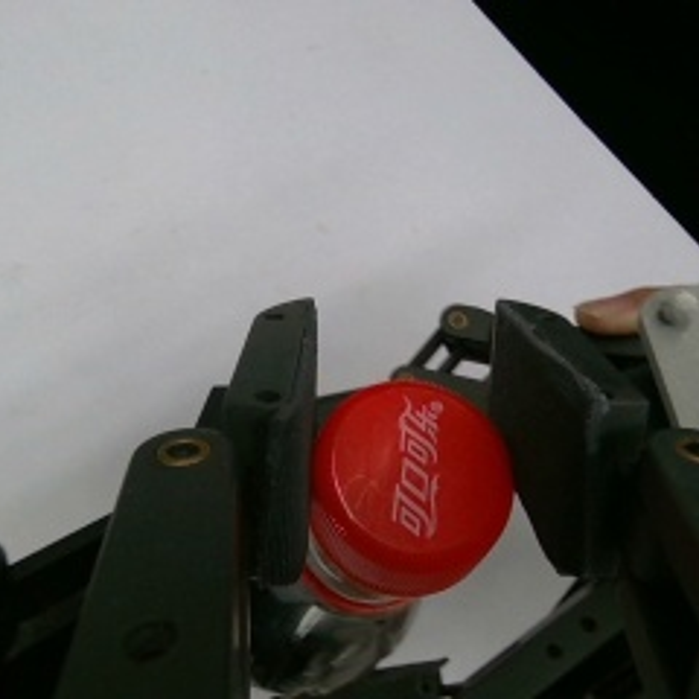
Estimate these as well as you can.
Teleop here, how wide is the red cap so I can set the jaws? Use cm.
Around 2.9 cm, I'd say.
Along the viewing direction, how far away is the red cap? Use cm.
Roughly 8.8 cm.
